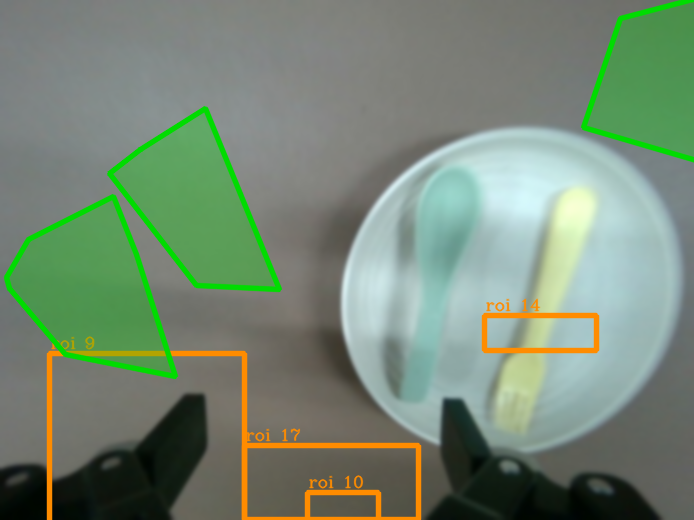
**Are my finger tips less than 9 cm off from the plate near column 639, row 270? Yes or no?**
No.

